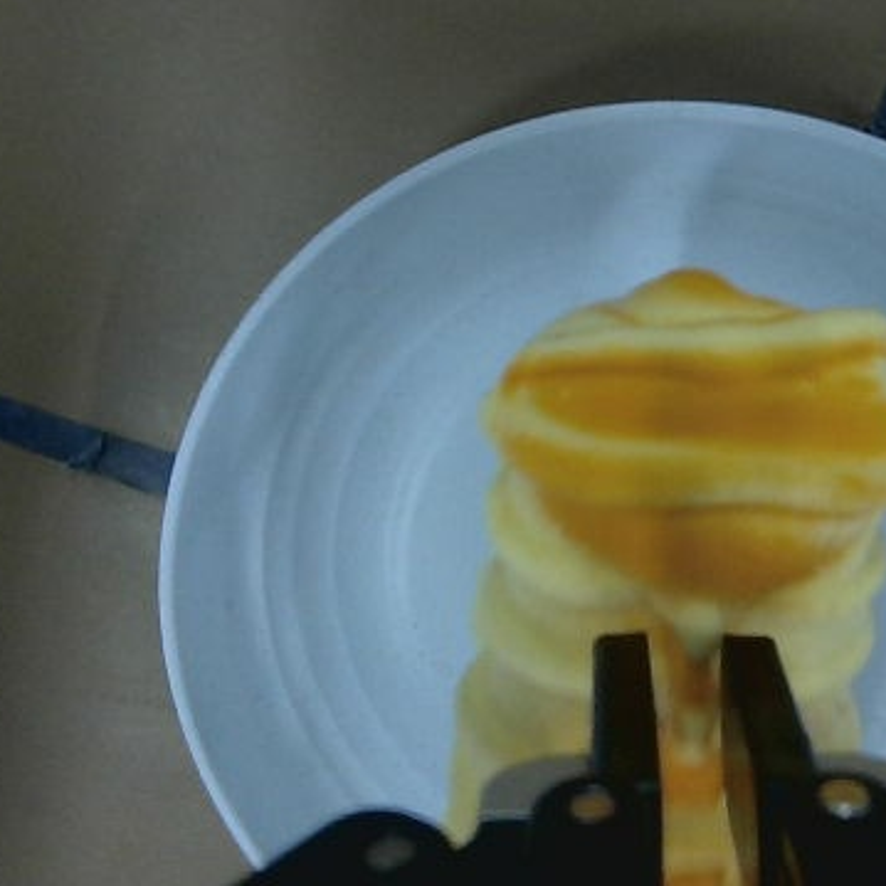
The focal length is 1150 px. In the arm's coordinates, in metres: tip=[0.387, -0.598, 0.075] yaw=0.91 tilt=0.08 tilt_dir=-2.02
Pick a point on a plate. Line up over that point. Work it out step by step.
Plate: at (349, 517)
Spot straight below the gripper: (684, 707)
Error right in the picture ≈ -0.069 m
Error up in the picture ≈ 0.003 m
Picture right, in the arm's axes = (cos(yaw), sin(yaw)) = (cos(0.91), sin(0.91)) = (0.614, 0.790)
Picture up, in the arm's axes = (-sin(yaw), cos(yaw)) = (-0.790, 0.614)
Move = error right * picture right + error up * picture up = -0.069 * (0.614, 0.790) + 0.003 * (-0.790, 0.614) = (-0.045, -0.053) m
Target = tip + move = (0.387, -0.598) + (-0.045, -0.053) = (0.342, -0.651) m
Distance to move = sqrt((-0.045)^2 + (-0.053)^2) = 0.070 m
Lined up to begin with (within 0.02 m)? 0.070 >= 0.02, so no
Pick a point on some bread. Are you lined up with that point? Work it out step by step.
Bread: at (692, 443)
Spot straight below the gripper: (684, 707)
Error right in the picture ≈ 0.002 m
Error up in the picture ≈ 0.038 m
Picture right, in the arm's axes = (cos(yaw), sin(yaw)) = (cos(0.91), sin(0.91)) = (0.614, 0.790)
Picture up, in the arm's axes = (-sin(yaw), cos(yaw)) = (-0.790, 0.614)
Move = error right * picture right + error up * picture up = 0.002 * (0.614, 0.790) + 0.038 * (-0.790, 0.614) = (-0.029, 0.025) m
Target = tip + move = (0.387, -0.598) + (-0.029, 0.025) = (0.358, -0.573) m
Distance to move = sqrt((-0.029)^2 + 0.025^2) = 0.038 m
Lined up (within 0.02 m)? 0.038 >= 0.02, so no
